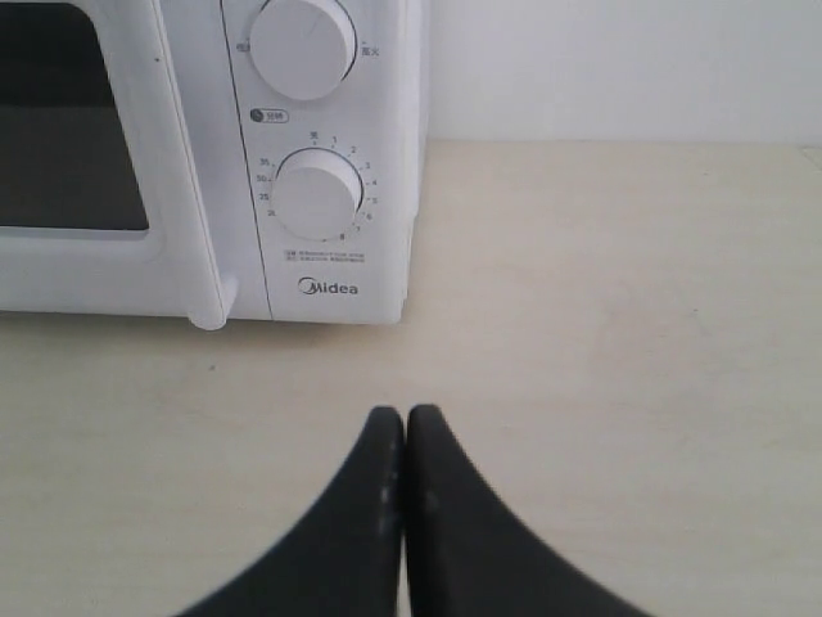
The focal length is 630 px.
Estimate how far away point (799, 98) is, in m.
0.626
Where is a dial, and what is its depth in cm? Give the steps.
Pixel: (317, 194)
Opposite edges: (298, 236), (334, 152)
Size in pixels = √((334 - 298)² + (236 - 152)²) = 91 px
Real size ≈ 5.0 cm
Distance from the camera = focal length · real size / size in pixels = 630 · 5.0 / 91 = 34.6 cm
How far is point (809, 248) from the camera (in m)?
0.507
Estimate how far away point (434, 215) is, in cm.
55.1
